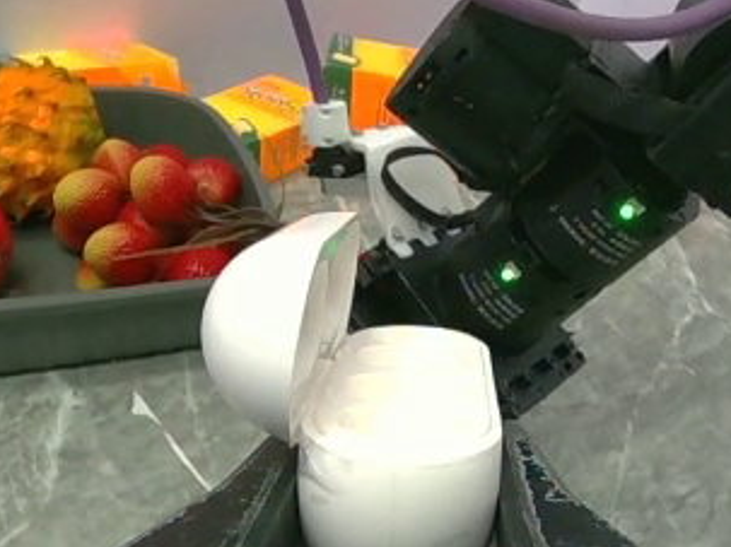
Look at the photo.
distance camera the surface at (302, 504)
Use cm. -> Around 11.0 centimeters
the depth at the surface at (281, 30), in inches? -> Around 34.1 inches
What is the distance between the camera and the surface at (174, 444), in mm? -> Around 523 millimeters
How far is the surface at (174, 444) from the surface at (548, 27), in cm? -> Around 31.8 centimeters
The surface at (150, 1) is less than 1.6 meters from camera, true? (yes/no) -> Yes
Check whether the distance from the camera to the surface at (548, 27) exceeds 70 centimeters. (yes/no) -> No
